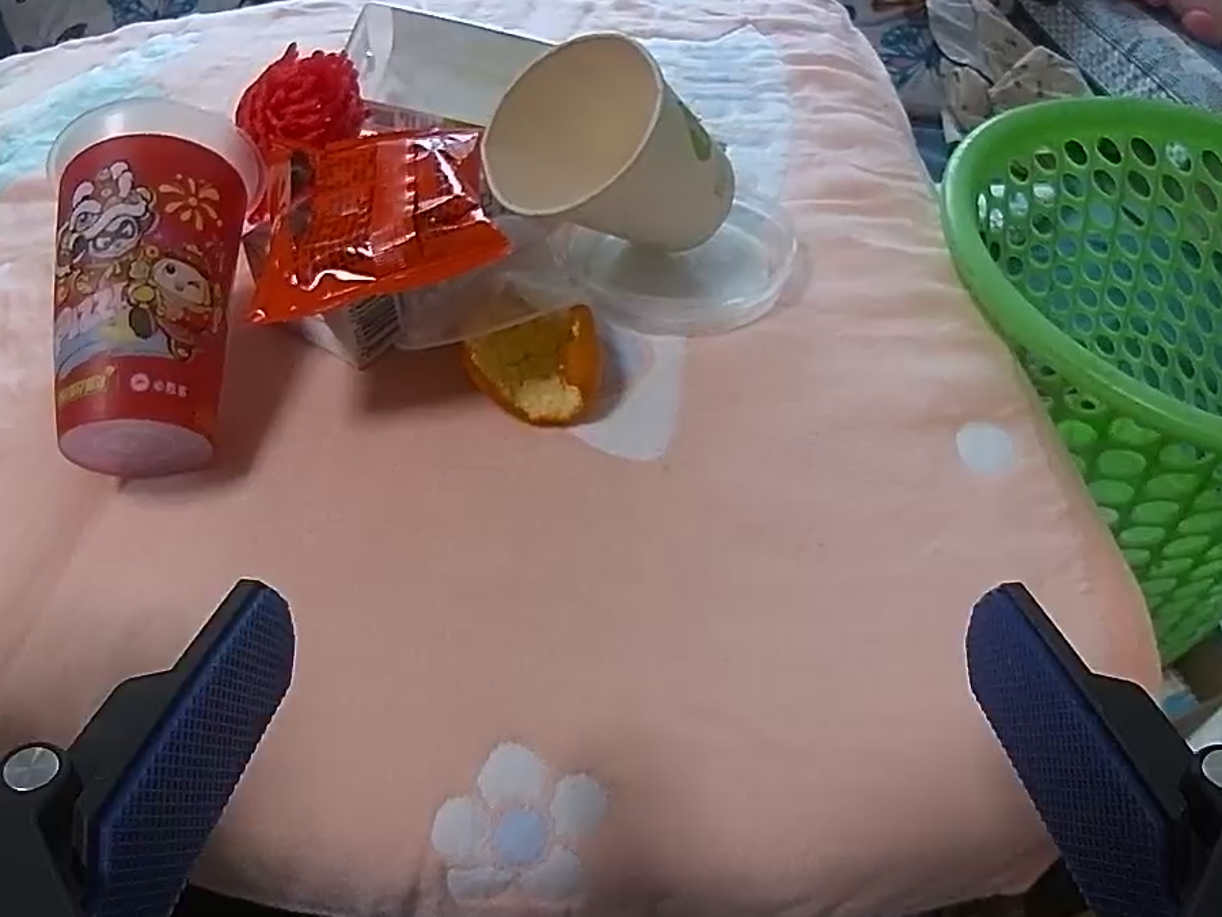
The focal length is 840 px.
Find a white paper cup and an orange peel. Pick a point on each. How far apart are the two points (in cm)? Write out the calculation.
White paper cup: pixel (611, 144), depth ≈ 29.3 cm
Orange peel: pixel (537, 362), depth ≈ 27.9 cm
Difference across the image ≈ 8.1 cm
Depth difference = 29.3 − 27.9 = 1.4 cm
Distance = √(difference across the image² + depth difference²) = √(8.1² + 1.4²) = 8.2 cm
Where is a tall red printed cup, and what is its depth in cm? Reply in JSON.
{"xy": [143, 294], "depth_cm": 23.7}
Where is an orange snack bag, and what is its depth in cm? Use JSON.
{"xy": [380, 232], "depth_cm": 25.2}
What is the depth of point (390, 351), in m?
0.310
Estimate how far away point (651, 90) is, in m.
0.274
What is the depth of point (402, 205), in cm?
25.9
